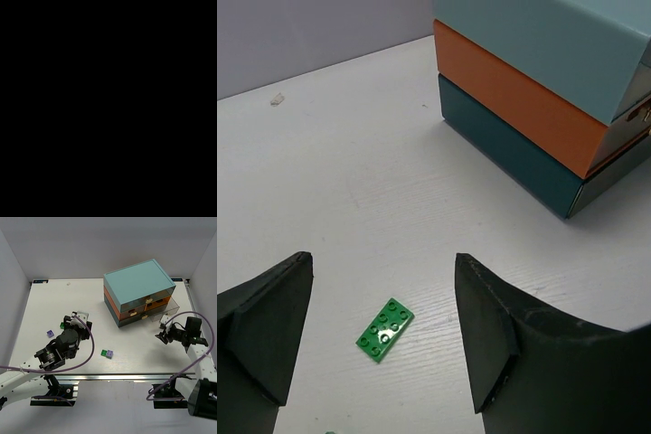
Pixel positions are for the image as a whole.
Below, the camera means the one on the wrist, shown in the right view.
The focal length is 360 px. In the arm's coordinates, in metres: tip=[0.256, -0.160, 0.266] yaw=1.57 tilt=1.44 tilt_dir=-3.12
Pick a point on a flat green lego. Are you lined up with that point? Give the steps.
Flat green lego: pixel (384, 330)
Spot straight below the gripper: (427, 367)
Gap right in the picture: about -0.044 m
Gap up in the picture: about 0.038 m
Picture right, in the arm's axes = (cos(yaw), sin(yaw)) = (cos(1.57), sin(1.57)) = (0.001, 1.000)
Picture up, in the arm's axes = (-sin(yaw), cos(yaw)) = (-1.000, 0.001)
Move = gap right * picture right + gap up * picture up = -0.044 * (0.001, 1.000) + 0.038 * (-1.000, 0.001) = (-0.038, -0.044) m
New position = tip + move = (0.256, -0.160) + (-0.038, -0.044) = (0.218, -0.204) m
Distance to move = sqrt((-0.038)^2 + (-0.044)^2) = 0.058 m
Lined up (within 0.02 m)? 0.058 >= 0.02, so no
